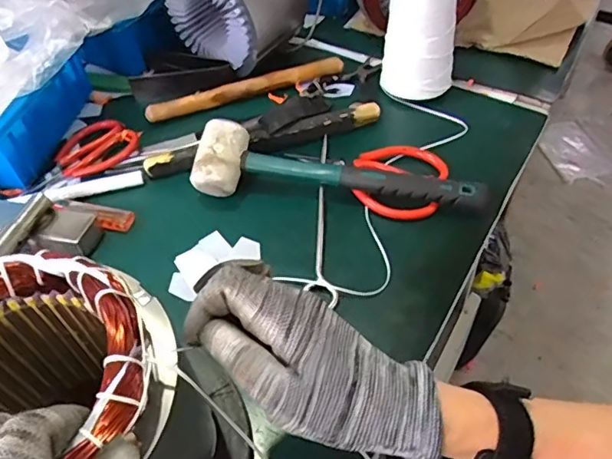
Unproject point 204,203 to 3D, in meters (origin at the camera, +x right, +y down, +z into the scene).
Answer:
(-0.105, -0.027, 0.541)

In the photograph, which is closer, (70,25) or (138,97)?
(70,25)

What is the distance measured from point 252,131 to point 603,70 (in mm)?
1733

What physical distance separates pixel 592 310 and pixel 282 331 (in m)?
1.23

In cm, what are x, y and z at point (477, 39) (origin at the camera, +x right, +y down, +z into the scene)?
(22.2, -24.6, 68.1)

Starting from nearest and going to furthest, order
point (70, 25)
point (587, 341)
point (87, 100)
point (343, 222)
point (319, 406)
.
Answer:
point (319, 406) < point (343, 222) < point (70, 25) < point (87, 100) < point (587, 341)

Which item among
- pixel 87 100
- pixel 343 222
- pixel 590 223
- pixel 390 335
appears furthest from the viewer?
pixel 590 223

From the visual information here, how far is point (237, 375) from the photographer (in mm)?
260

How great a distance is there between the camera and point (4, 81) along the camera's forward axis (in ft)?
1.82

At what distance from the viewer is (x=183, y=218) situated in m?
0.53

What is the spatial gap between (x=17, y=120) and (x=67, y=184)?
80mm

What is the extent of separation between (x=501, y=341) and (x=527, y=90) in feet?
2.43

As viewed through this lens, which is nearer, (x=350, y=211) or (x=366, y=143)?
(x=350, y=211)

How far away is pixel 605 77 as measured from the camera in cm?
188.5

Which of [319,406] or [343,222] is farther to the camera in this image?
[343,222]

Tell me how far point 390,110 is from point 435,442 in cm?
43.5

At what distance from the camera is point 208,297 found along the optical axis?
270 millimetres

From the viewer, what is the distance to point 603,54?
5.646 feet

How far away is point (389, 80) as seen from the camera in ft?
2.03

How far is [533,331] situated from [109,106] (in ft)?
3.36

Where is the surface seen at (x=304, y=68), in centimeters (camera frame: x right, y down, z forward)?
(-0.2, -19.4, 63.3)

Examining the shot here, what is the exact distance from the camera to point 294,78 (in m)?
0.64

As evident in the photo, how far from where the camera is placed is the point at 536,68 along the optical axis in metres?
0.63
